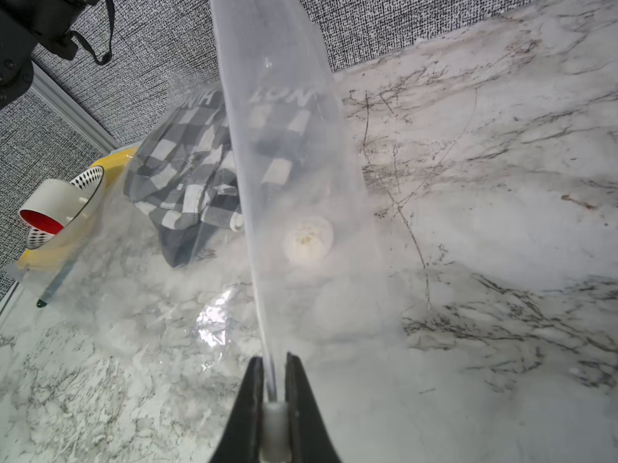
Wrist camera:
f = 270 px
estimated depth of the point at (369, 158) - 30.9 centimetres
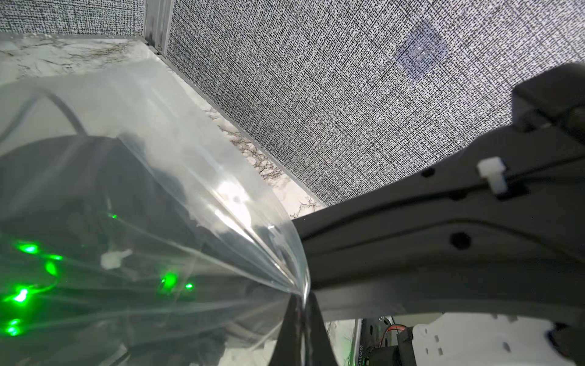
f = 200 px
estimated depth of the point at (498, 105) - 35.7 centimetres
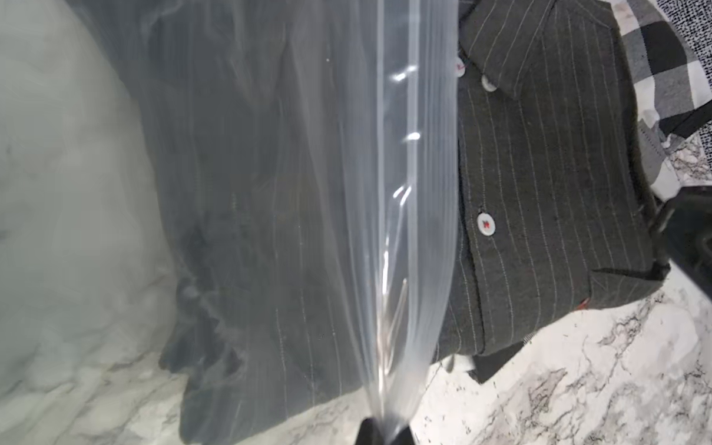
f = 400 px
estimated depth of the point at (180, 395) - 16.6 centimetres
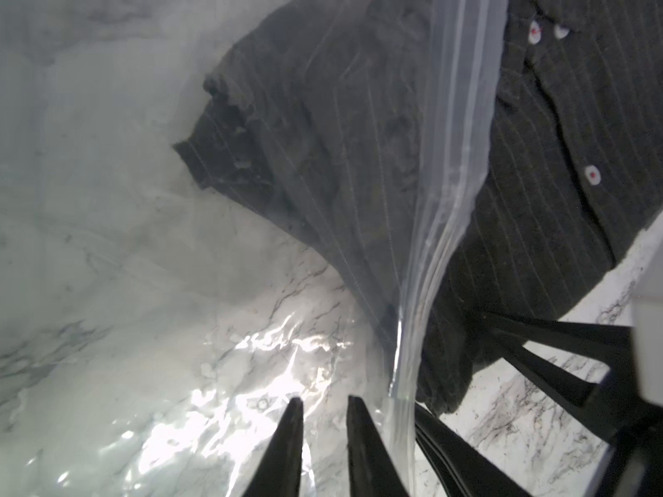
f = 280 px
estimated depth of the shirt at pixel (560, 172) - 17.5 centimetres
